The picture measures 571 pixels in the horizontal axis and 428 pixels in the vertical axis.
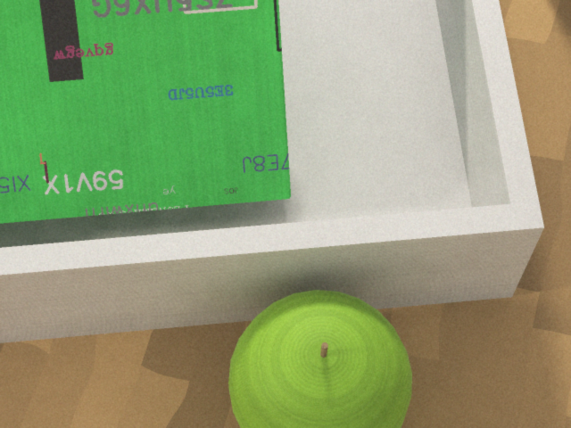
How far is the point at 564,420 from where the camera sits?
0.571 m

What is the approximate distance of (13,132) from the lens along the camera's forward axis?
54.2 centimetres

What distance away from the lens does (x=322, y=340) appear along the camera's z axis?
0.512 metres

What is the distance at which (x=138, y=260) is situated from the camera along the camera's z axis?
1.698 feet

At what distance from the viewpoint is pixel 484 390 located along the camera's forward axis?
57.6cm

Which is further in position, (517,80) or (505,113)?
(517,80)

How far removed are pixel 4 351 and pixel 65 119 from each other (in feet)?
0.360

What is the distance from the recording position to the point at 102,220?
60.3cm

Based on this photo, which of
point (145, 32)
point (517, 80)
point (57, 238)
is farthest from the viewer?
point (517, 80)

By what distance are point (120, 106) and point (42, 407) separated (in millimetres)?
134

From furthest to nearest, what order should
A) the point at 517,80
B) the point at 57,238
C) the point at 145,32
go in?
the point at 517,80 > the point at 57,238 > the point at 145,32

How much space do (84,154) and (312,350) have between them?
126mm

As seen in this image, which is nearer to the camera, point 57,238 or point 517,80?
point 57,238

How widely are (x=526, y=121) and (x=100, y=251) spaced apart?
22.5 centimetres

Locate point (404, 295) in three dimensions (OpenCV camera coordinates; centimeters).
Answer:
(5.1, 3.5, 57.9)

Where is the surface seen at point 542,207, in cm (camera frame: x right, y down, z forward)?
(11.7, -0.3, 61.3)

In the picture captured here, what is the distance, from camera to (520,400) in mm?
574

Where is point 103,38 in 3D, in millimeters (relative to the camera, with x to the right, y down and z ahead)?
(-72, -70, 532)

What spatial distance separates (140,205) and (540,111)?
202 mm

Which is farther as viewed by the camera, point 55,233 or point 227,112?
point 55,233

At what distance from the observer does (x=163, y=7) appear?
530 millimetres

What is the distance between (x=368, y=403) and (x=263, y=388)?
1.60 inches

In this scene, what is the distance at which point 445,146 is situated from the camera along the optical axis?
2.040 ft
